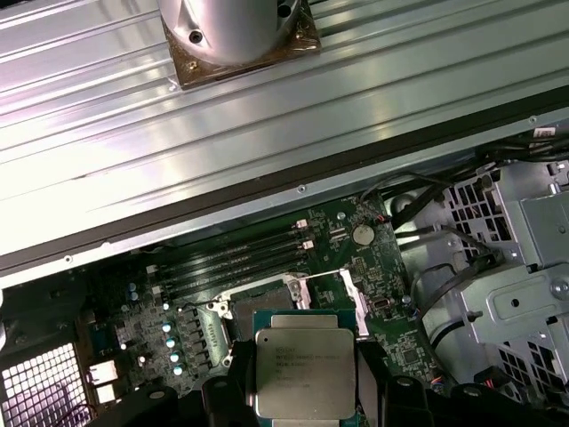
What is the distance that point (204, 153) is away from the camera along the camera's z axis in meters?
0.38

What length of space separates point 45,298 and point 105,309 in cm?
9.6

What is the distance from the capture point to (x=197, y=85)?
14.95 inches

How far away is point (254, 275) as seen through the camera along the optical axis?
340 millimetres

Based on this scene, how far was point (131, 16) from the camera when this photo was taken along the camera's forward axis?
1.288 ft

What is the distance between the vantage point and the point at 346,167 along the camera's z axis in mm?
198

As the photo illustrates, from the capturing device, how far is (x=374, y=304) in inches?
13.14

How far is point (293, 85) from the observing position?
37.8 centimetres

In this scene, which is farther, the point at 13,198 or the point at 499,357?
the point at 13,198

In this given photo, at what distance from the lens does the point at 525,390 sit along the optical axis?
0.968ft

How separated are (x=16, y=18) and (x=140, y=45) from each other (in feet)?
0.47

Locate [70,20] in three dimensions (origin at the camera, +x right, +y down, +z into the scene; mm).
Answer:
(-241, -223, 392)

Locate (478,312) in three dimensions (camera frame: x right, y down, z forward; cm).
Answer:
(14.2, 6.9, 25.4)

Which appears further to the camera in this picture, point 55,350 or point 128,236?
point 55,350

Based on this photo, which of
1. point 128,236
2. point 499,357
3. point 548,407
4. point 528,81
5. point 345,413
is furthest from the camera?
point 528,81

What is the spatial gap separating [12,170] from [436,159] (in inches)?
16.66

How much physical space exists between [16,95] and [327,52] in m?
0.35
